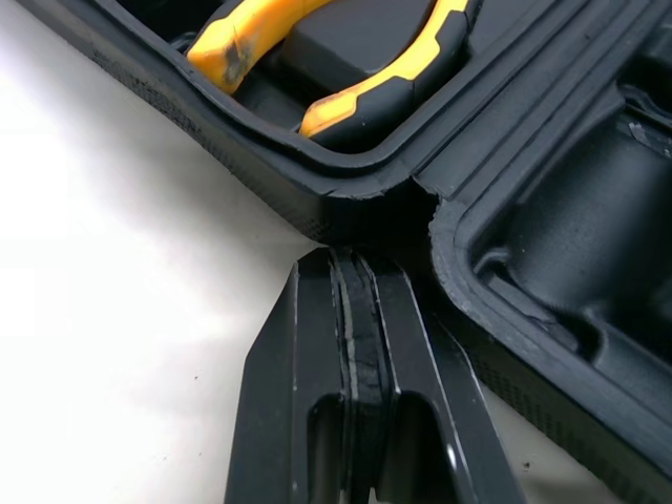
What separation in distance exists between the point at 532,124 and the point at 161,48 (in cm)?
8.1

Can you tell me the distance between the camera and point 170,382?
89 millimetres

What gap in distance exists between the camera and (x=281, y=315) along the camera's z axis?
0.214 ft

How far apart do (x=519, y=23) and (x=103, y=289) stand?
0.380ft

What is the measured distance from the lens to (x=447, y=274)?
0.065m

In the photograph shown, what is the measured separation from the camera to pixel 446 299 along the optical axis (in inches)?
2.53

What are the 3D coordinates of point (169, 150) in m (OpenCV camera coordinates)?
(-0.046, -0.028, 0.113)

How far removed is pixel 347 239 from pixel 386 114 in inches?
1.10

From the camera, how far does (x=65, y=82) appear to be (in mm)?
125

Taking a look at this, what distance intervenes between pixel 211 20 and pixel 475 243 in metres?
0.082

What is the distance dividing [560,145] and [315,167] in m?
0.052

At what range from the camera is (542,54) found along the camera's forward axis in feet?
0.310

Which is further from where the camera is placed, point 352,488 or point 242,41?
point 242,41

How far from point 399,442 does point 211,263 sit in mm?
64

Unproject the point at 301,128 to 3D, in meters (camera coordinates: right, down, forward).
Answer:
(-0.007, -0.025, 0.084)

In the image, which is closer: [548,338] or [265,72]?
[548,338]

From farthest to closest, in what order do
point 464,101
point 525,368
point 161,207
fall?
point 161,207 → point 464,101 → point 525,368

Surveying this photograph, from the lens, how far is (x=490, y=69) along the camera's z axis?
8.8 centimetres

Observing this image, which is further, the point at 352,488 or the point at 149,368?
the point at 149,368

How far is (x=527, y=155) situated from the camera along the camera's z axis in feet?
0.261

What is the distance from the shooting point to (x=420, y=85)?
0.091 m

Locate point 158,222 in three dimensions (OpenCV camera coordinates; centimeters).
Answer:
(-4.6, -0.7, 10.5)

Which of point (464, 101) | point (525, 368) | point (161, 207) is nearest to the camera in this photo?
point (525, 368)
